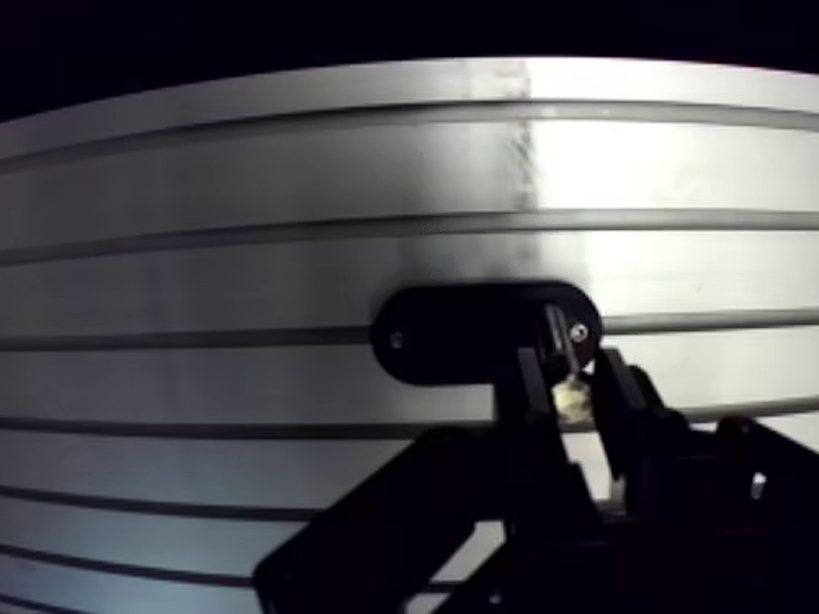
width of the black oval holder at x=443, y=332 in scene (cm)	4.5
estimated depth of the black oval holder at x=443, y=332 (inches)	11.0
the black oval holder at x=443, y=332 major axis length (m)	0.105
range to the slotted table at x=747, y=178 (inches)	10.7
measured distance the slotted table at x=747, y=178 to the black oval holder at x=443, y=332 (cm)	16.2
